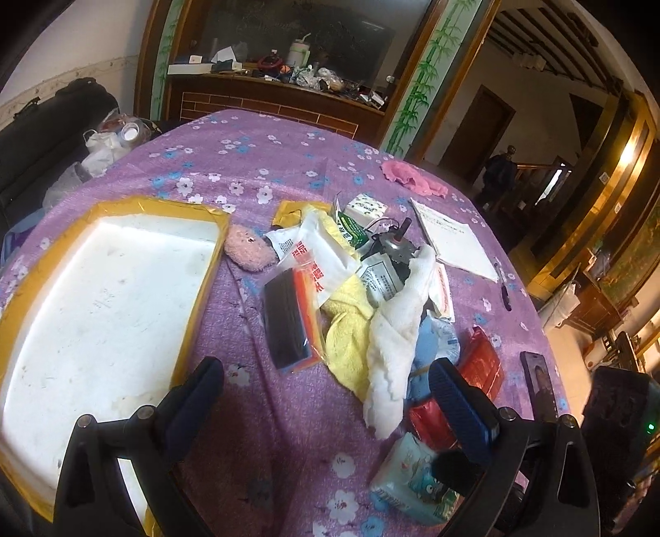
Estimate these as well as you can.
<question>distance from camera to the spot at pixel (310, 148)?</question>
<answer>54 cm</answer>
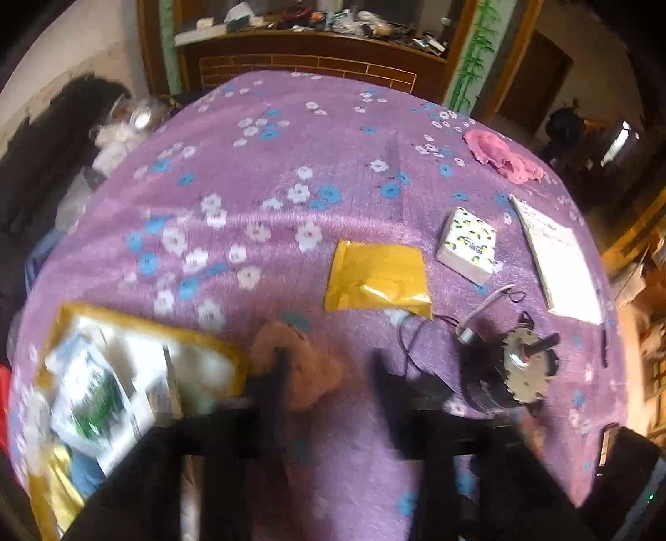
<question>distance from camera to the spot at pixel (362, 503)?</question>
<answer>13 cm</answer>
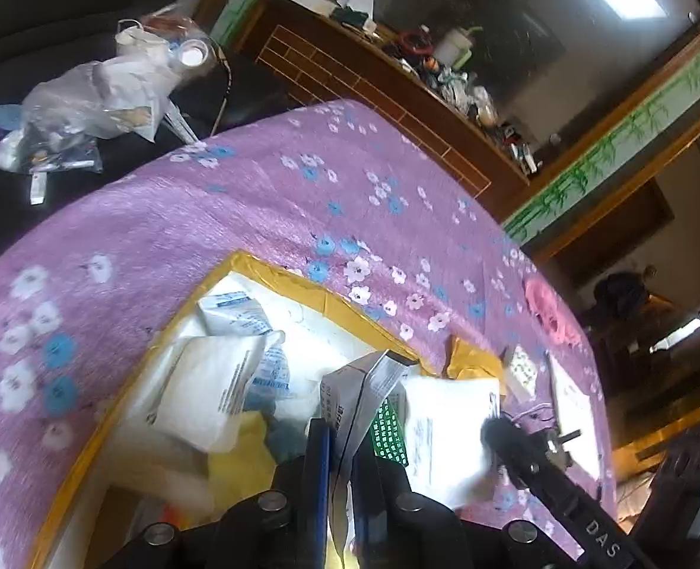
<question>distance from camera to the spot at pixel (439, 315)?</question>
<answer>38 cm</answer>
